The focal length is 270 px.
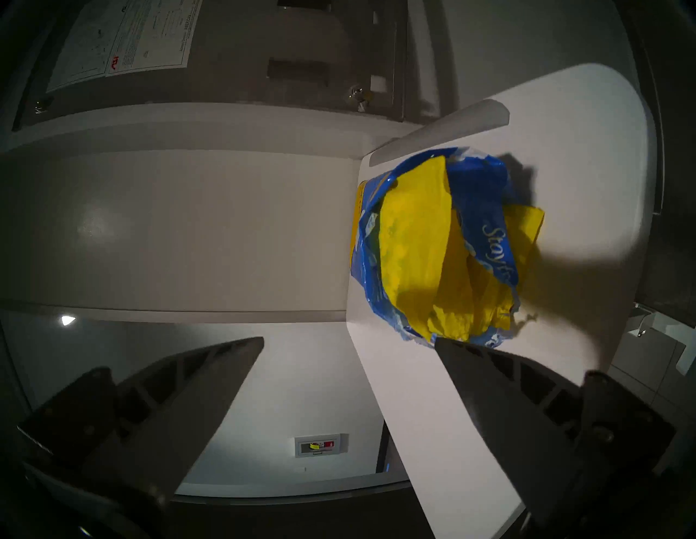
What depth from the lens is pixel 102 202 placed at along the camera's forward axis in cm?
59.8

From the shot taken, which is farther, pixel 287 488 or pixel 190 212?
pixel 287 488

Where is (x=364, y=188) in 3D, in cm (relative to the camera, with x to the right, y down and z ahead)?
(2.2, -10.4, 32.8)

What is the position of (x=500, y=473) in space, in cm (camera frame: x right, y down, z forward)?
(12.8, 17.0, 18.7)

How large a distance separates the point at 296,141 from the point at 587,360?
57.5 cm

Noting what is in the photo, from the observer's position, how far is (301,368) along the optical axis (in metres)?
2.47

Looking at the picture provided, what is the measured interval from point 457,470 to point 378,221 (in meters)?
0.27

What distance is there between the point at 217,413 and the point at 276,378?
262.9cm

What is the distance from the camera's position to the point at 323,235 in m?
0.73

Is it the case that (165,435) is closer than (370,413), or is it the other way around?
(165,435)

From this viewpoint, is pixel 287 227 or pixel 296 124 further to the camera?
pixel 287 227

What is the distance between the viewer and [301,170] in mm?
684

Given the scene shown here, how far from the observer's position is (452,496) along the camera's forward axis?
0.24 m

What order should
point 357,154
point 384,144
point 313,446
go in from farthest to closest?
1. point 313,446
2. point 357,154
3. point 384,144

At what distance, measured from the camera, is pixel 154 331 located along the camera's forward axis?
2073 millimetres

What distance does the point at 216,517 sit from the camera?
0.84m

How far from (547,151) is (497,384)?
174 millimetres

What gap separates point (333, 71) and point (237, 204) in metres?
0.44

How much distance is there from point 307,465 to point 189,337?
1951 mm

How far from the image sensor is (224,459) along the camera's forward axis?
256.9 centimetres

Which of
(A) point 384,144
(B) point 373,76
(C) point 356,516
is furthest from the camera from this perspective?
(C) point 356,516

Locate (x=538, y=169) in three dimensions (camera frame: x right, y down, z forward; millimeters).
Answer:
(136, -71, 169)

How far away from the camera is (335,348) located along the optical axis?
2504 mm
